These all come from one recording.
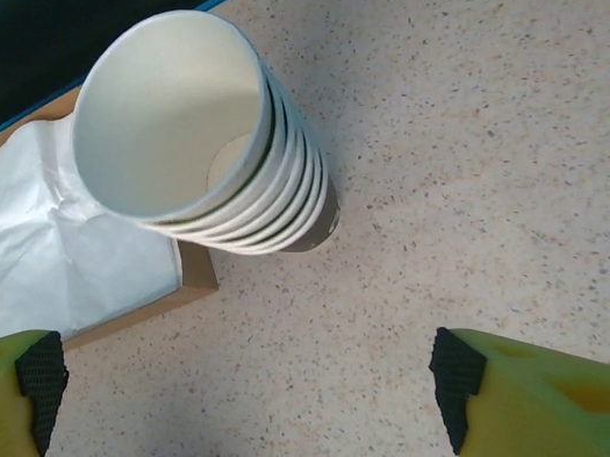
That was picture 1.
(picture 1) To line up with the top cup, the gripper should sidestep left.
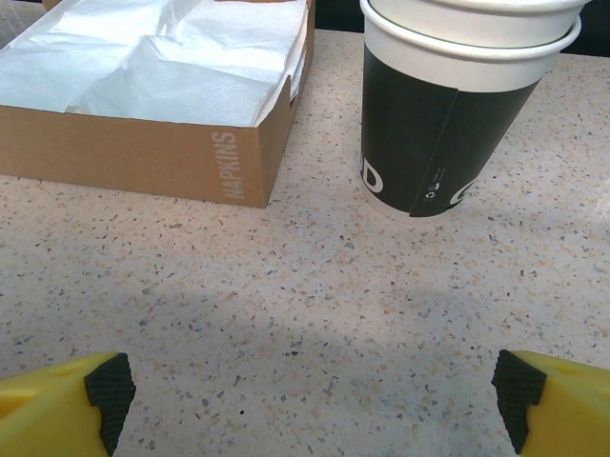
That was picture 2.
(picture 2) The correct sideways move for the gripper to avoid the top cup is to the left.
